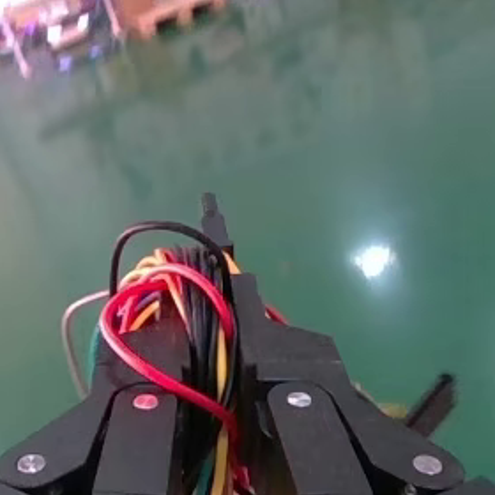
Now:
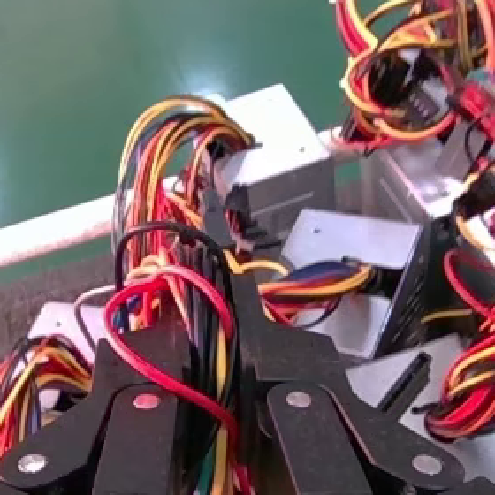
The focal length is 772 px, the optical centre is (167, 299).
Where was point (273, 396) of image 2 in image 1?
on the gripper
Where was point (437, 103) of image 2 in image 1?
hidden
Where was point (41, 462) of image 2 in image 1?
on the gripper
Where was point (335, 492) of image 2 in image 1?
on the gripper
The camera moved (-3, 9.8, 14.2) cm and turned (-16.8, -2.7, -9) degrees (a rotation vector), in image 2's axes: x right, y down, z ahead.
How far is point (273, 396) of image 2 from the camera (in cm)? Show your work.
Match in image 1: it moves with the camera, so can't triangulate
Depth ≈ 12.5 cm
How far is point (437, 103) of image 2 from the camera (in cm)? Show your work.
Match in image 1: hidden, so can't triangulate
Depth ≈ 41.4 cm
